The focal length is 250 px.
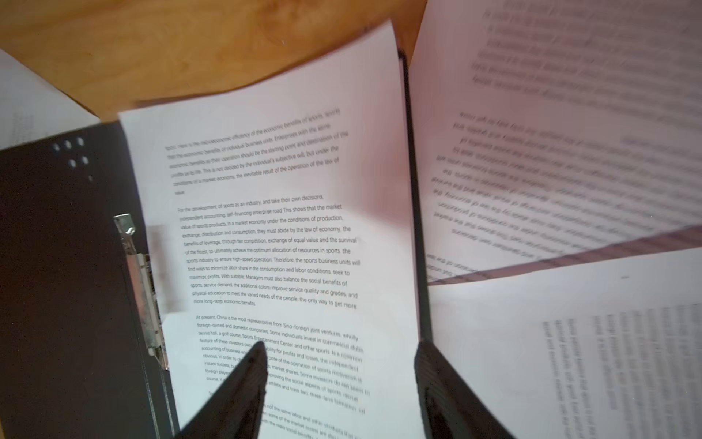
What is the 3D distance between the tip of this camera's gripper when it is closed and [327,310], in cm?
8.6

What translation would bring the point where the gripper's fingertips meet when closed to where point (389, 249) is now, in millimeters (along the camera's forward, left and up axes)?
(69, -32, 27)

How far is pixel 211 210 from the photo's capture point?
0.19 meters

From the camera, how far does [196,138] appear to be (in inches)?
7.29

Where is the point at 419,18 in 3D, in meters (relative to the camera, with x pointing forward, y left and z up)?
(0.144, -0.045, 0.106)

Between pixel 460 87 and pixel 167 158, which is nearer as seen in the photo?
pixel 460 87

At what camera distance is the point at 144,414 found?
23.5 centimetres

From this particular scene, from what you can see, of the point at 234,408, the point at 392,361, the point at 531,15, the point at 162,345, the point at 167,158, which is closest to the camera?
the point at 234,408

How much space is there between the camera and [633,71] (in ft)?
0.41

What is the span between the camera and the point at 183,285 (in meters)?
0.20

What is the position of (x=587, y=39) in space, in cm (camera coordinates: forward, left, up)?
(12.8, -12.7, 8.4)

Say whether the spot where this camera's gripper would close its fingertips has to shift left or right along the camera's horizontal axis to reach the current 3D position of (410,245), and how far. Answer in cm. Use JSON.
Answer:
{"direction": "right", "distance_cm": 4.5}

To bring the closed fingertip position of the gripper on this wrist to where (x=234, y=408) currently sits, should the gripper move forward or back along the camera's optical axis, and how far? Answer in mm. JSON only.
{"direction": "back", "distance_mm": 28}

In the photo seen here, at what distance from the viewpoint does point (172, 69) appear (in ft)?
0.60

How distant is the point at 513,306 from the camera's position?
150mm

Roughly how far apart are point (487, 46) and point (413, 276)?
134 millimetres

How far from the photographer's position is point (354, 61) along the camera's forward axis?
15.4 cm

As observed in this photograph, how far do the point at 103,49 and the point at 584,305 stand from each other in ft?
1.24

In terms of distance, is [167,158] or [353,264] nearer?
[353,264]

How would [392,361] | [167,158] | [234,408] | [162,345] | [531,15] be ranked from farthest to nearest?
[162,345] → [167,158] → [392,361] → [531,15] → [234,408]

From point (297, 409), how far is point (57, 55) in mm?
338

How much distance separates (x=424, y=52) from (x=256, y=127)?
0.386ft

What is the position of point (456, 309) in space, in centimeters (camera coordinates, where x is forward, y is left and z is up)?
(15.8, -7.3, -5.9)

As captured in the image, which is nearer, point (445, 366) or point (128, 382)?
point (445, 366)

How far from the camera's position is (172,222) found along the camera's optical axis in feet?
0.65

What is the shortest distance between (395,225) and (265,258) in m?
0.10

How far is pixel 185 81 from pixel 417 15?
6.54 inches
